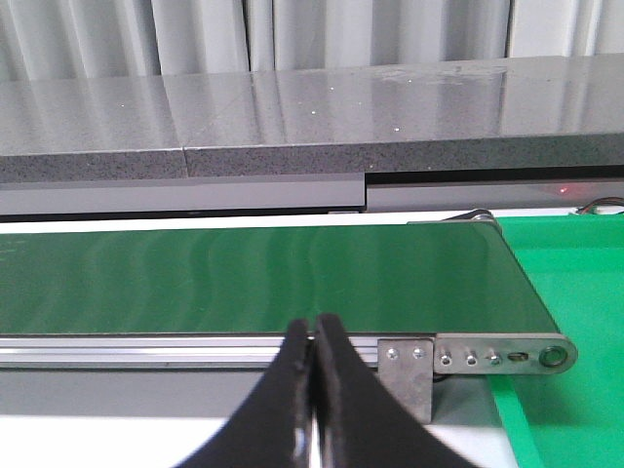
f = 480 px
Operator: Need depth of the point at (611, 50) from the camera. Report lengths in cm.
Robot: 109.1 cm
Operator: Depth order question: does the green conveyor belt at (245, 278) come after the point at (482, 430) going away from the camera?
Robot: Yes
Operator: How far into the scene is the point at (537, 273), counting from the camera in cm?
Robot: 46.4 cm
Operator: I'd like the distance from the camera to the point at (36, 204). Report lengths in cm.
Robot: 64.8 cm
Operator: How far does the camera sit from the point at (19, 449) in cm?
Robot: 31.9 cm
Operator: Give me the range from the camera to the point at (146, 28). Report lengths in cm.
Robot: 118.0 cm
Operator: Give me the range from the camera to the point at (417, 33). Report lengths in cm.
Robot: 115.7 cm
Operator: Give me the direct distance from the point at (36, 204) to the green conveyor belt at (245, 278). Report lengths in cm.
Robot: 43.1 cm
